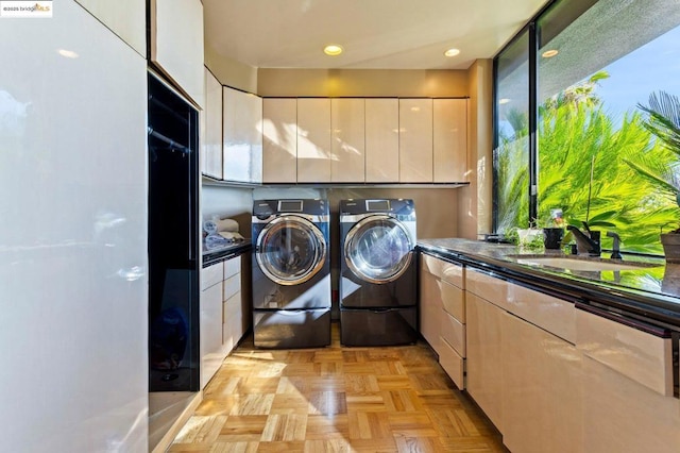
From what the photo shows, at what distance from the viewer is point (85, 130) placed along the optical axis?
3.16 feet

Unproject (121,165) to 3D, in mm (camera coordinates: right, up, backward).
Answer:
(-693, 194, -1131)

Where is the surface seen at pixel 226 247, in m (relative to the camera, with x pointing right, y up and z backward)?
(-0.77, -0.14, -2.44)

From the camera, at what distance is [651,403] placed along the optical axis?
80 centimetres

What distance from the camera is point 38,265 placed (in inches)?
31.9

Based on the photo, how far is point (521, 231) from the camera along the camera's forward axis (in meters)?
2.25

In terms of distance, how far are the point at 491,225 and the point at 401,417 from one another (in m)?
1.87

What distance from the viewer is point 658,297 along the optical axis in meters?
0.80

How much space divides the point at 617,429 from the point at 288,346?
2298 mm

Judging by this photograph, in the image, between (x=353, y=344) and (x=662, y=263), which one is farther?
(x=353, y=344)

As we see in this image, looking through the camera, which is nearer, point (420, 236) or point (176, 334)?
point (176, 334)

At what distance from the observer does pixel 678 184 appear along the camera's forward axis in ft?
4.67

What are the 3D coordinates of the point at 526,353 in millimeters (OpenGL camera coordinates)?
(691, -470, -1320)

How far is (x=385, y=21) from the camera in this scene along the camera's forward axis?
96.2 inches

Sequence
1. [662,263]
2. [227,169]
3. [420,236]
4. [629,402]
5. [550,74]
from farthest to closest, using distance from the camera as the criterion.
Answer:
[420,236], [227,169], [550,74], [662,263], [629,402]

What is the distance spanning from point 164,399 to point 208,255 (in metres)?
0.78

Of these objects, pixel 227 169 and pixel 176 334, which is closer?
pixel 176 334

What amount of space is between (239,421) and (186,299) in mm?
693

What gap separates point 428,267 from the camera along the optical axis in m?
2.64

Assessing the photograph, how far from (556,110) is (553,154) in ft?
0.93

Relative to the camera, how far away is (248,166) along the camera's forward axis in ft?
10.1

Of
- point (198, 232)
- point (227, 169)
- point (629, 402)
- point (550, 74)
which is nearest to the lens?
point (629, 402)

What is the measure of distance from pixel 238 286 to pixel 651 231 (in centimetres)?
250
